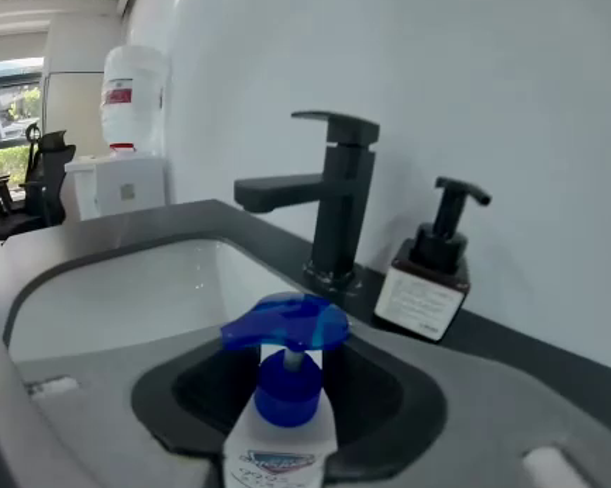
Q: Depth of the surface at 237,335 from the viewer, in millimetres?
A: Roughly 78 millimetres.
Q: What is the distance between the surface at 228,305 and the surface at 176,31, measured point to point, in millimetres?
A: Roughly 961 millimetres.
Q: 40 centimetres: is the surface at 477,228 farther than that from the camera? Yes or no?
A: No.
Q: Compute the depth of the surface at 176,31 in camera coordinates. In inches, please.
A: Roughly 18.8 inches.
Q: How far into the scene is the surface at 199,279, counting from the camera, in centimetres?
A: Roughly 31.2 centimetres.
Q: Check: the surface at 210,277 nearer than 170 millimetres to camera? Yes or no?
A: No.
